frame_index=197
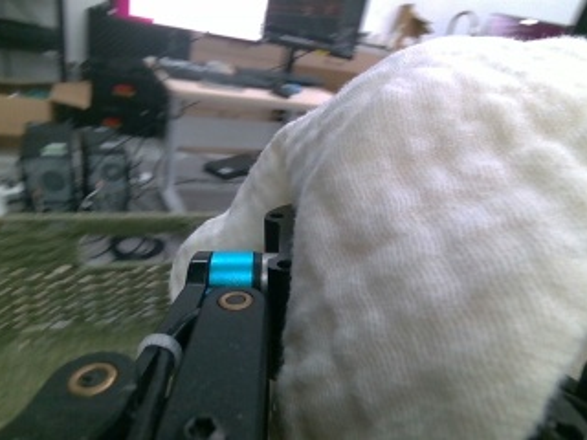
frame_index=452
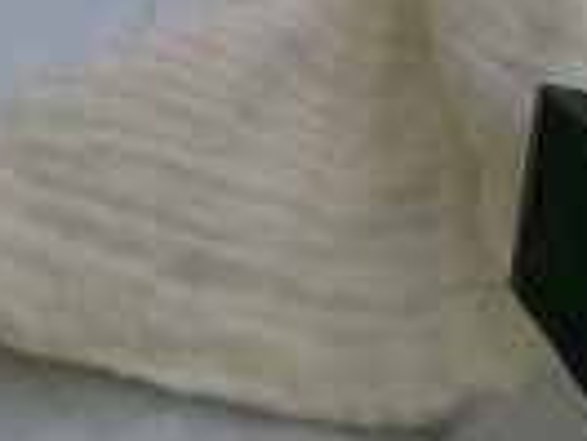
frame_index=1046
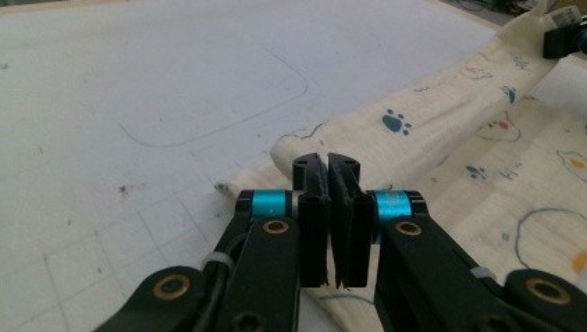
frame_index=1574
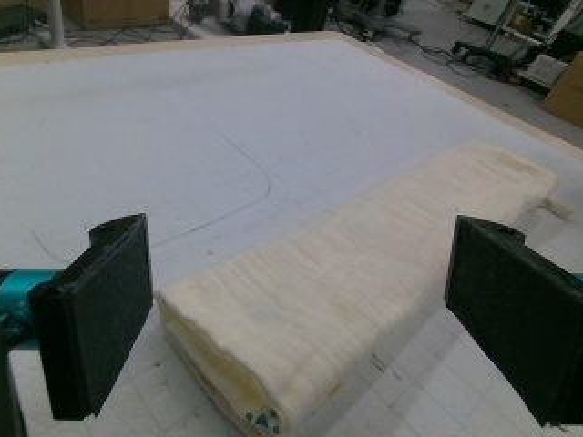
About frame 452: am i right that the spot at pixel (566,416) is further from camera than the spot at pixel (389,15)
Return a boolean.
False

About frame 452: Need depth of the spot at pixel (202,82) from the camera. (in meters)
Seen from the camera, the spot at pixel (202,82) lies at a depth of 0.20 meters.

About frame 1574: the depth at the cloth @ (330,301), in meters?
From where the picture was taken, the cloth @ (330,301) is about 0.16 meters away.

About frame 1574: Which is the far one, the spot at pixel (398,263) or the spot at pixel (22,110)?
As for the spot at pixel (398,263) and the spot at pixel (22,110), the farther away is the spot at pixel (22,110).

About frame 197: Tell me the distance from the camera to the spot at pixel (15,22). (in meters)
Measured from the camera, the spot at pixel (15,22) is 2.26 meters away.

